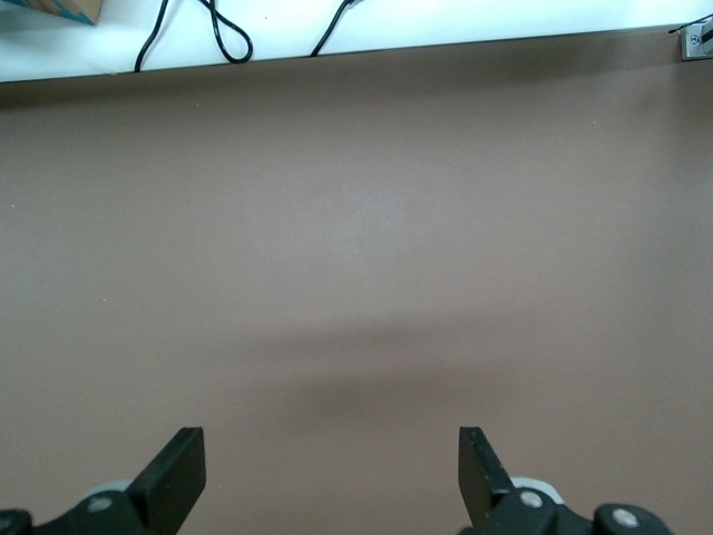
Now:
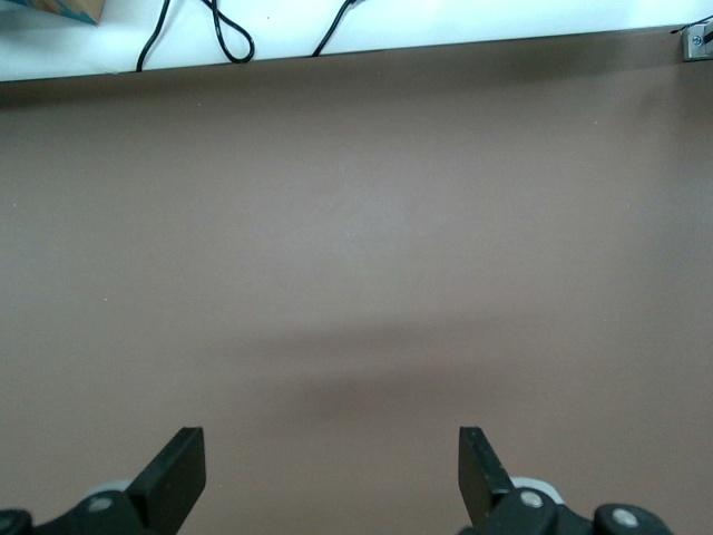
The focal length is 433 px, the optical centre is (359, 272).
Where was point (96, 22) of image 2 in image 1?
[94, 23]
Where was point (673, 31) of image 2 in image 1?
[671, 31]
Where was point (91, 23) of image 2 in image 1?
[89, 24]
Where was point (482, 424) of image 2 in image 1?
[482, 423]
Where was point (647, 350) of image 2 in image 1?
[646, 349]
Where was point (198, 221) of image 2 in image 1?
[197, 221]
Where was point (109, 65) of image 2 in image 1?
[108, 65]
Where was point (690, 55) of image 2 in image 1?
[688, 54]
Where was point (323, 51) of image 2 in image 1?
[321, 51]
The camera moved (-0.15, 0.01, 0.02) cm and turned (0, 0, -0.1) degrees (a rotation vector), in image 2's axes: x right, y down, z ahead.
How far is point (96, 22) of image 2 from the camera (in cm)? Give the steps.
Same point in image 1: (94, 23)
Lens distortion: small
Corrected for the turn = (94, 23) rotated by (0, 0, 0.1) degrees = (94, 23)
Shift in x = 94 - 96 = -2 px, too small to triangulate
Estimated depth ≈ 54.3 cm
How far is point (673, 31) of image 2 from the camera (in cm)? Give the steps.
Same point in image 1: (671, 31)
Lens distortion: small
Corrected for the turn = (671, 31) rotated by (0, 0, 0.1) degrees = (671, 32)
Shift in x = 671 - 673 = -2 px, too small to triangulate
Estimated depth ≈ 55.1 cm
